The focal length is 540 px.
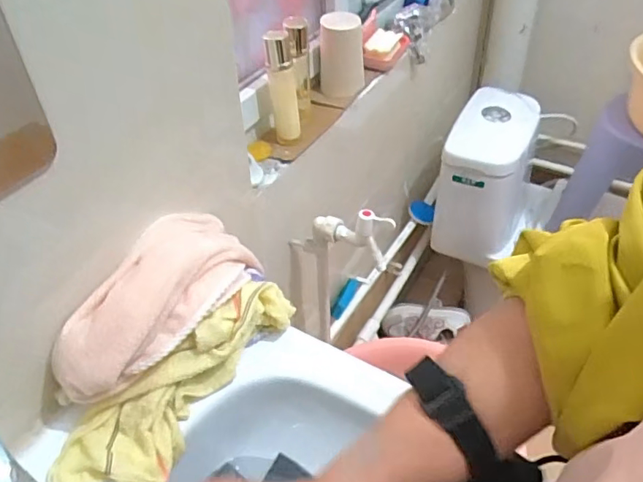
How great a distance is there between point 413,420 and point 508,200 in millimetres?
1163

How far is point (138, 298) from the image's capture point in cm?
51.5

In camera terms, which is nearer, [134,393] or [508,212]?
[134,393]

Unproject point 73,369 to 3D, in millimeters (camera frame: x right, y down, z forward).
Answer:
(-223, 115, 493)

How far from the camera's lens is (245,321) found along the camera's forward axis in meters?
0.56

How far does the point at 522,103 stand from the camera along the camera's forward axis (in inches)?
51.27

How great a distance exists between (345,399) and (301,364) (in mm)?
61

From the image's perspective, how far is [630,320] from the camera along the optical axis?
24.6 cm

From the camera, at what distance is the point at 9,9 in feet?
2.04

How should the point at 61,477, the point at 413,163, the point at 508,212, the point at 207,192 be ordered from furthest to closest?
the point at 413,163 → the point at 508,212 → the point at 207,192 → the point at 61,477

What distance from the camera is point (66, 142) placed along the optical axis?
2.682ft

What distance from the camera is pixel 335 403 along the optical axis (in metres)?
0.59

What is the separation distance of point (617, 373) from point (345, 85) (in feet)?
2.77

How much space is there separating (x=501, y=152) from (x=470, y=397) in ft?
3.31

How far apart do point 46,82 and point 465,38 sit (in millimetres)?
1115

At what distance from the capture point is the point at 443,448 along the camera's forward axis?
12.38 inches

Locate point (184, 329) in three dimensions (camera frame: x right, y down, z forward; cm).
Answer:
(-13.4, 8.6, 53.3)

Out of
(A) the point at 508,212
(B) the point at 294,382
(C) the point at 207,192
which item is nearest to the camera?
(B) the point at 294,382

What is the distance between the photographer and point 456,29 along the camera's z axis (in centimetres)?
140.5

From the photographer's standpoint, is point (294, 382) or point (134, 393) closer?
point (134, 393)

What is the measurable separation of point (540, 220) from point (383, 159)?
450 millimetres

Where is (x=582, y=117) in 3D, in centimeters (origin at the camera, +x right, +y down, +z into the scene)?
(79.2, -37.6, 159.4)

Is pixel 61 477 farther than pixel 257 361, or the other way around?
pixel 257 361
